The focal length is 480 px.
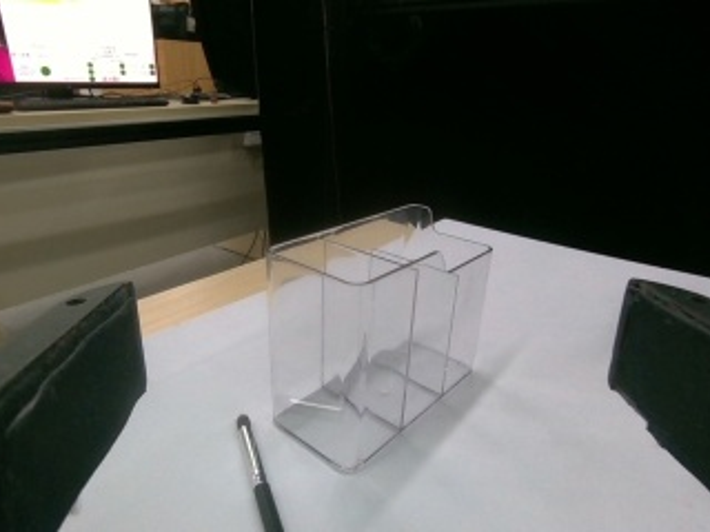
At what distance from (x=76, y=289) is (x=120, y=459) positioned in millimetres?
1405

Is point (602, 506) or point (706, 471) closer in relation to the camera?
point (706, 471)

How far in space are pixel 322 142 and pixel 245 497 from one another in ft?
4.313

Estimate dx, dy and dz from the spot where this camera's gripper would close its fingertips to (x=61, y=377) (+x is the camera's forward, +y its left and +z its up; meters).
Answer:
(-0.054, 0.041, -0.007)

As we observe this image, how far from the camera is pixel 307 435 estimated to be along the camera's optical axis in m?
0.243

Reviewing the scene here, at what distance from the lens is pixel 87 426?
65mm

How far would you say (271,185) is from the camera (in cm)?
136.4

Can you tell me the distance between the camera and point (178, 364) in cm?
30.8

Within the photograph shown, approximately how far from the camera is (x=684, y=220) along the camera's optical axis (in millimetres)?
819

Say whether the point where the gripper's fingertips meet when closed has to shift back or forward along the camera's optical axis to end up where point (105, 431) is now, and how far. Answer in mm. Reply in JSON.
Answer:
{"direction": "back", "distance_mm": 44}

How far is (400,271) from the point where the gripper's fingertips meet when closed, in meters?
0.099

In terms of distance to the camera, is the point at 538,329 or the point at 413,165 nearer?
the point at 538,329

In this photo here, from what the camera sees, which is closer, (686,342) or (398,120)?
(686,342)

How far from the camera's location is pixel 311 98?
1361mm

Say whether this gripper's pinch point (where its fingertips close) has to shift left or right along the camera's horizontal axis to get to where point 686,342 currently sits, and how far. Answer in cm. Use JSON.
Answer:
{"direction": "right", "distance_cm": 4.3}

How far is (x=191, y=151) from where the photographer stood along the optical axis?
1.634m

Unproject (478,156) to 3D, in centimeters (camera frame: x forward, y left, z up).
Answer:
(111.9, -28.0, 25.2)

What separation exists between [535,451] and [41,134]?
3.460ft

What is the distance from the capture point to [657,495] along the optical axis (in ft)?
0.755

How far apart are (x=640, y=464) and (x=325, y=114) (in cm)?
130.8

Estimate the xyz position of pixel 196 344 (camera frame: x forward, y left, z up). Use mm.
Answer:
(332, 111, -55)

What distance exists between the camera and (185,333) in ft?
1.134

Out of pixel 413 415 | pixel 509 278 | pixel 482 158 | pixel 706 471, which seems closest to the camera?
pixel 706 471

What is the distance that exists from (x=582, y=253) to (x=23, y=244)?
54.37 inches

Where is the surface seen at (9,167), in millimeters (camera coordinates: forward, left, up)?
(1204, 904, 259)

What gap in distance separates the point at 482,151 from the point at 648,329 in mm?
1092

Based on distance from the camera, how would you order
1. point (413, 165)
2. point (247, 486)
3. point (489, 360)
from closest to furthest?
point (247, 486) < point (489, 360) < point (413, 165)
